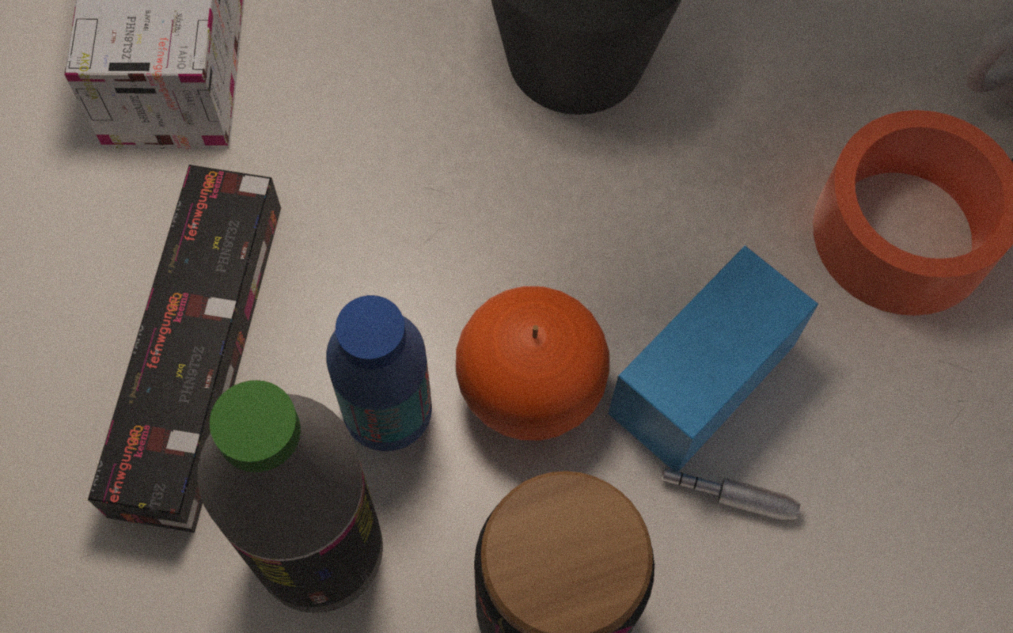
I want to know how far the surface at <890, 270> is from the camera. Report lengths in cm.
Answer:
64.7cm
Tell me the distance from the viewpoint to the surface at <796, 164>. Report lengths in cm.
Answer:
72.0cm
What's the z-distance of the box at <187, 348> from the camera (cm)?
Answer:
63.3cm
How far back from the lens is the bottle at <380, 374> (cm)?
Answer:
57.1cm
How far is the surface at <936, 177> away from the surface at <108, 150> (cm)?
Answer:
45.7cm
